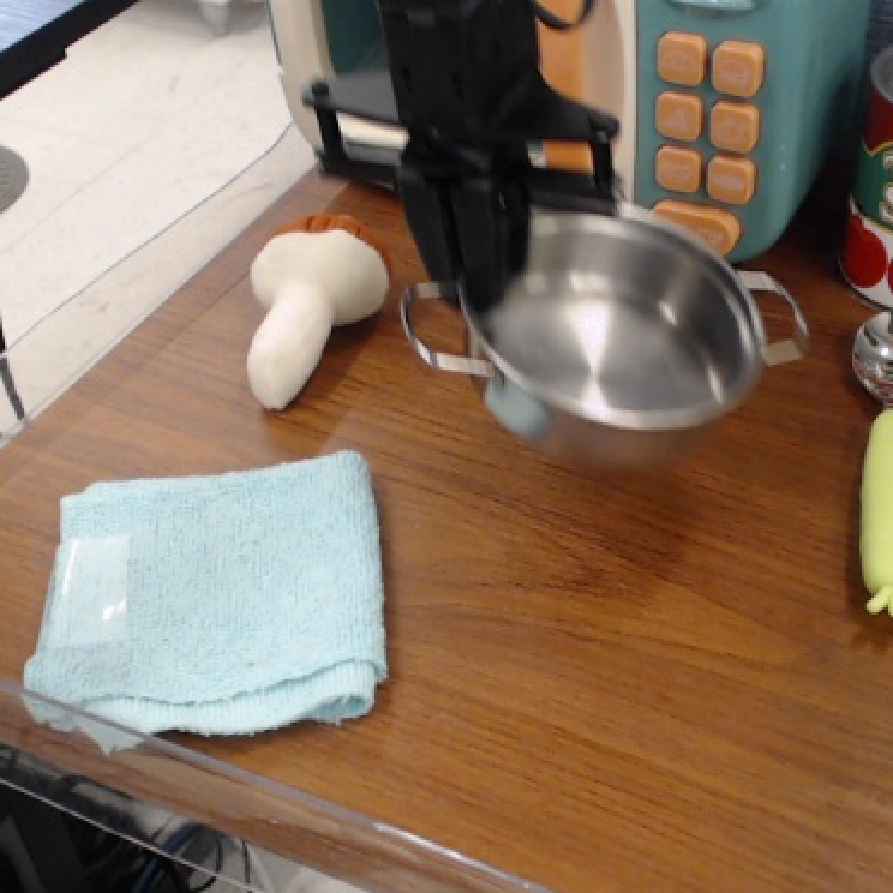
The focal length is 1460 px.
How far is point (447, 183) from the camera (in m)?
0.45
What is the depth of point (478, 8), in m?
0.40
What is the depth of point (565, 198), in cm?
43.8
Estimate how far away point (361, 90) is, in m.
0.45
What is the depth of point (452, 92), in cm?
41.8
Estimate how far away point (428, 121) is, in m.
0.43
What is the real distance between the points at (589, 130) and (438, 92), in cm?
4.5
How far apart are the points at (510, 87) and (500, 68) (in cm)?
0.9
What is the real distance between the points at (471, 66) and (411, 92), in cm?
2.3
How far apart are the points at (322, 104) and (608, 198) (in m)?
0.09
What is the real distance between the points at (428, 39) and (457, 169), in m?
0.05
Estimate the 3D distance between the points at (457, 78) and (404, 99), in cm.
2.1
